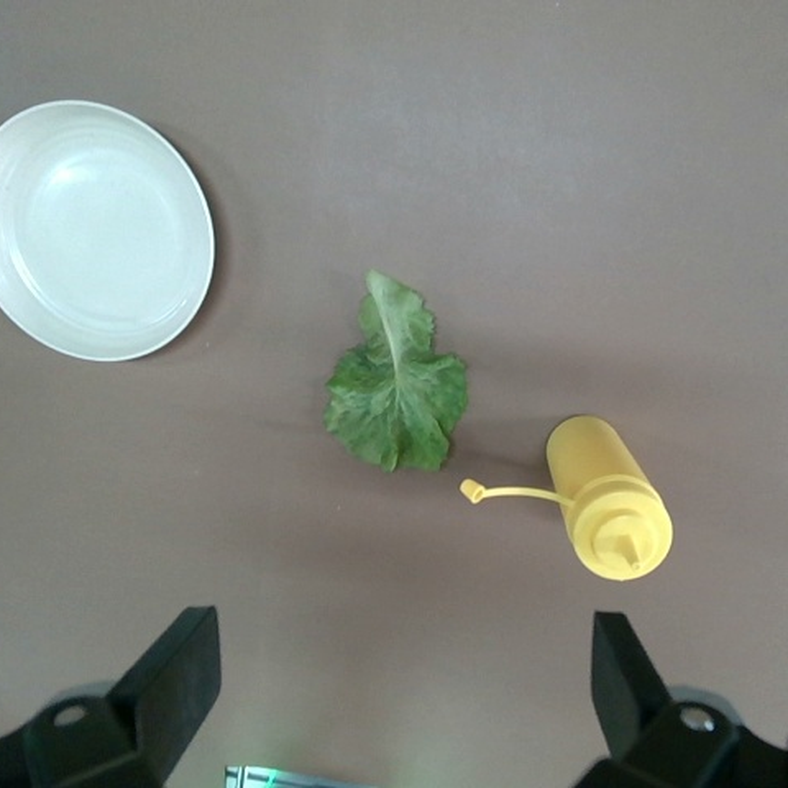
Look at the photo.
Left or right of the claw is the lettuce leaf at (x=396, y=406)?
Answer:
Left.
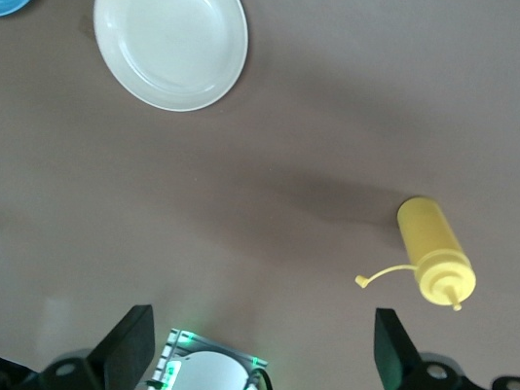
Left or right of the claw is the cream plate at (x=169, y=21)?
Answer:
Left.
